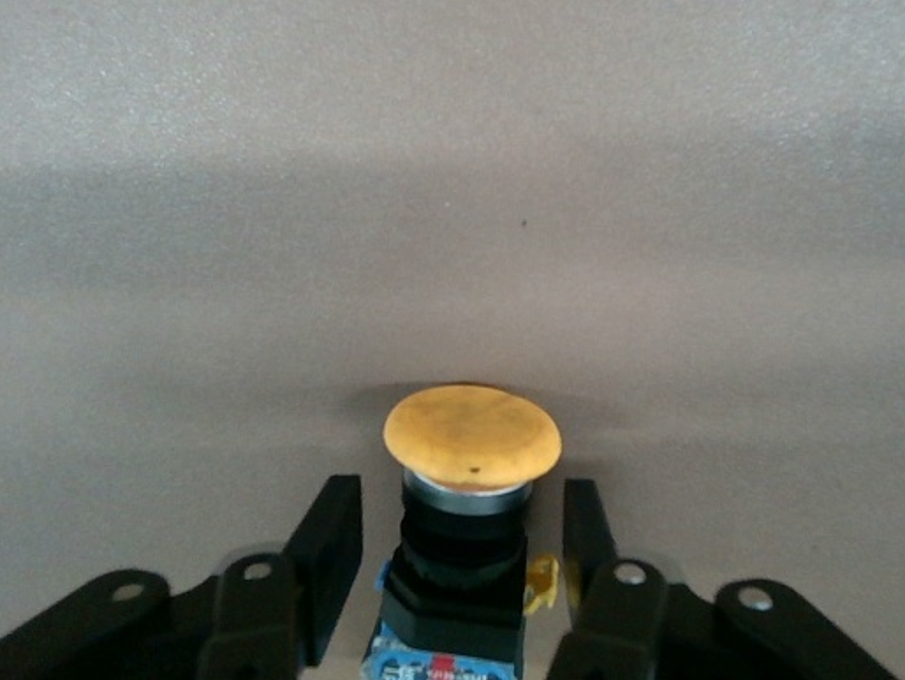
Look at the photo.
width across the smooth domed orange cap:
4 centimeters
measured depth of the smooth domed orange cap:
15 centimeters
